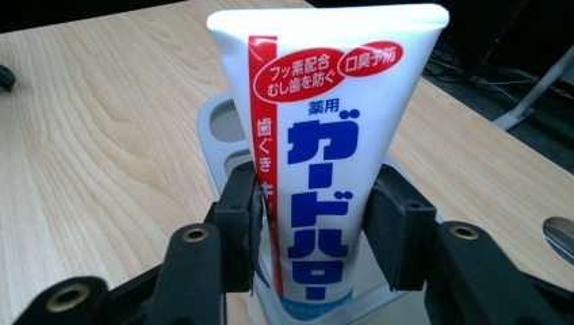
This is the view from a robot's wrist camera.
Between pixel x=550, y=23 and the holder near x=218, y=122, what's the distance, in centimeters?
204.7 cm
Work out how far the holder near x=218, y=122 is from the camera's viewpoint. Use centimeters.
14.2 cm
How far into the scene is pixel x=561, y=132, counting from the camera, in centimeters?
140.4 cm
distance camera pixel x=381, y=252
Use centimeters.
8.2 cm
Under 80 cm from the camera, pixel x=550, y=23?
no
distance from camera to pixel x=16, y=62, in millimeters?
323 mm
